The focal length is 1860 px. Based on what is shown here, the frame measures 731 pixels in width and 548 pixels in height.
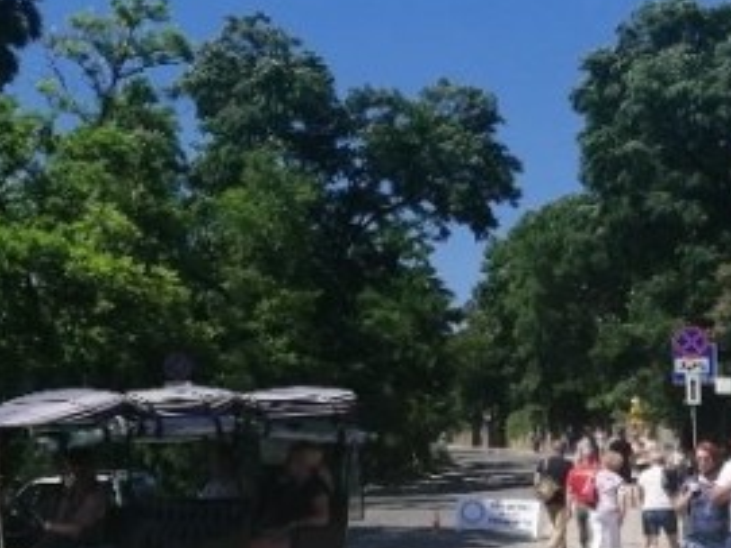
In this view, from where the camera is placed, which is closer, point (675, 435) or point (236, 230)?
point (236, 230)

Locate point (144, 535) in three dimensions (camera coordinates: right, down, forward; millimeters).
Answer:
(-1548, 1831, 12992)

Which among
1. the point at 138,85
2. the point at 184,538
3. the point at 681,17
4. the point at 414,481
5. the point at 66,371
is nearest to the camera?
the point at 184,538

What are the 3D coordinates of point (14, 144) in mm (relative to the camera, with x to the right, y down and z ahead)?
(-6698, -2469, 35767)

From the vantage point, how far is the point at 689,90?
49.9 meters

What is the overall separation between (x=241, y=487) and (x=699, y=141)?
1498 inches

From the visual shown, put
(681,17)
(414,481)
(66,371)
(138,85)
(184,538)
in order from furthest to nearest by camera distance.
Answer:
1. (414,481)
2. (681,17)
3. (138,85)
4. (66,371)
5. (184,538)

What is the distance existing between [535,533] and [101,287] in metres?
9.78

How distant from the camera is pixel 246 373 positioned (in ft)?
124

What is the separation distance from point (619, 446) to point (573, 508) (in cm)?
343

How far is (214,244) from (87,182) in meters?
10.8

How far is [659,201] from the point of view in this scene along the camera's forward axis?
50.1 metres

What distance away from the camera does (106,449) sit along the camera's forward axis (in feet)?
45.3

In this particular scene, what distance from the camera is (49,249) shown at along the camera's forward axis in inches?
1184

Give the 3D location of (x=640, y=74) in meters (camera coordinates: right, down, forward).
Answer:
(7.49, -5.43, 50.93)

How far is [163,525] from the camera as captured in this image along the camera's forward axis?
13118 mm

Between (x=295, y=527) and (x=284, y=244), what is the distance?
3298 centimetres

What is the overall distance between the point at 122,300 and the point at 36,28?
6.06 m

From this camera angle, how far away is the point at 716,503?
15991 millimetres

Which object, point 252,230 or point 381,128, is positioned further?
point 381,128

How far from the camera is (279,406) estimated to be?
1395 cm

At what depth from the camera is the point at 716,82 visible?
164ft

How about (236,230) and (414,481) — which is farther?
(414,481)
